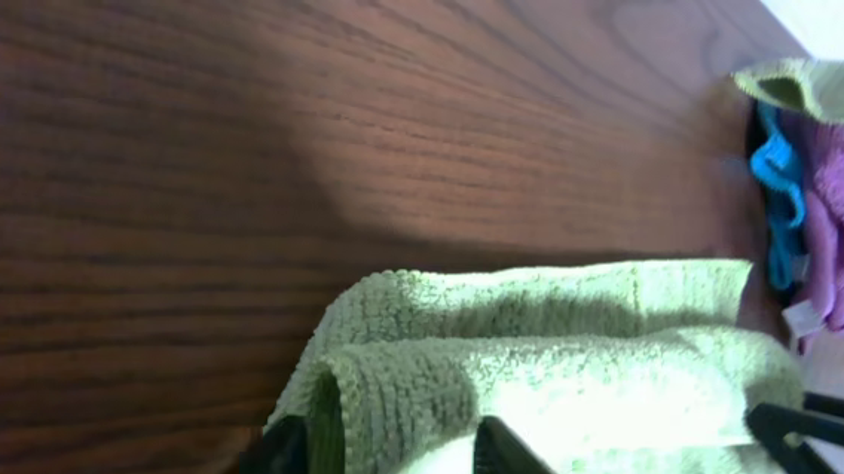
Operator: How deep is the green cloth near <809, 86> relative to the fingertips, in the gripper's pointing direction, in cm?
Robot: Approx. 28.0 cm.
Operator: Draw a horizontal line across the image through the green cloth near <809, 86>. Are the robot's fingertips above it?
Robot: No.
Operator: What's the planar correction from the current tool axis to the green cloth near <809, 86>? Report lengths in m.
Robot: 0.292 m right; 0.040 m up.
